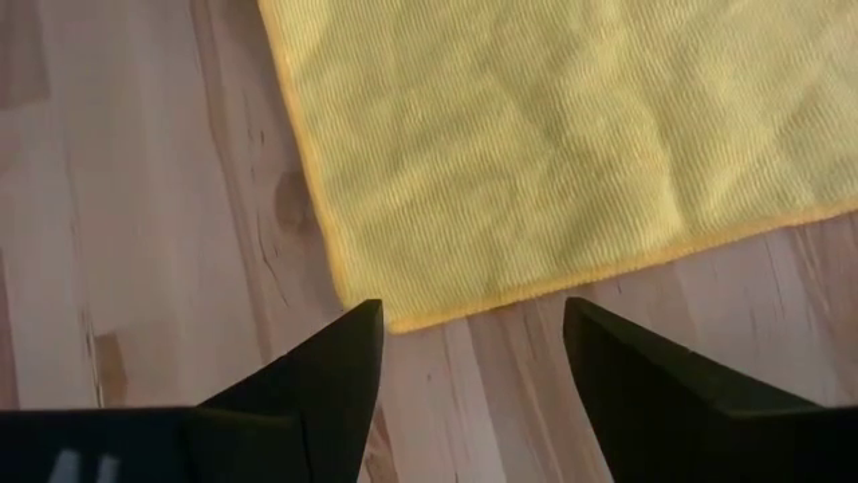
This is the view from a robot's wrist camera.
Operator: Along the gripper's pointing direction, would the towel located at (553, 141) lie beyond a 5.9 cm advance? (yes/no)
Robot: Yes
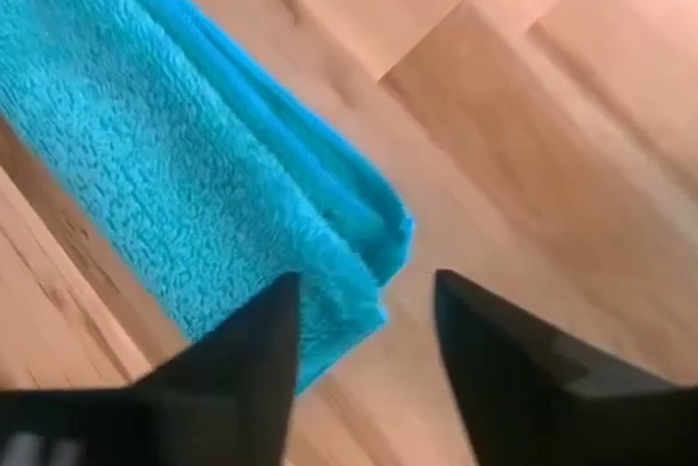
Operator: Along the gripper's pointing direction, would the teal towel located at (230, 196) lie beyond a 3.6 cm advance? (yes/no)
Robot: Yes
